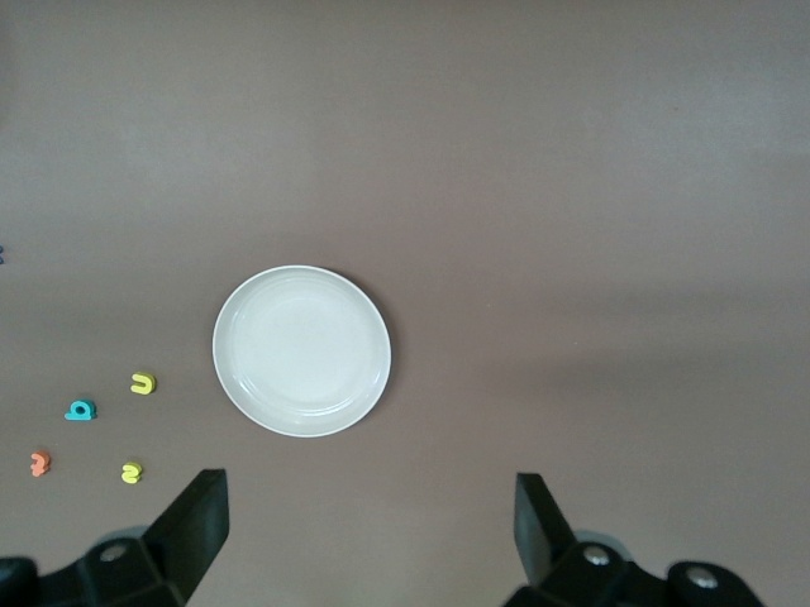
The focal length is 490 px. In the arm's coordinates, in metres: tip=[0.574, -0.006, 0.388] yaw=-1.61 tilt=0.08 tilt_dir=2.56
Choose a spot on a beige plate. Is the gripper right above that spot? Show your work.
Beige plate: pixel (301, 349)
Going straight down, the gripper lands at: (409, 295)
Offset right in the picture ≈ -0.124 m
Offset up in the picture ≈ -0.061 m
Picture right, in the arm's axes = (cos(yaw), sin(yaw)) = (cos(-1.61), sin(-1.61)) = (-0.039, -0.999)
Picture up, in the arm's axes = (-sin(yaw), cos(yaw)) = (0.999, -0.039)
Move = offset right · picture right + offset up · picture up = -0.124 · (-0.039, -0.999) + (-0.061) · (0.999, -0.039) = (-0.056, 0.126) m
Goal = tip + move = (0.574, -0.006) + (-0.056, 0.126) = (0.518, 0.120) m
Distance to move = √((-0.056)² + 0.126²) = 0.138 m
Lined up (within 0.02 m)? 0.138 ≥ 0.02, so no
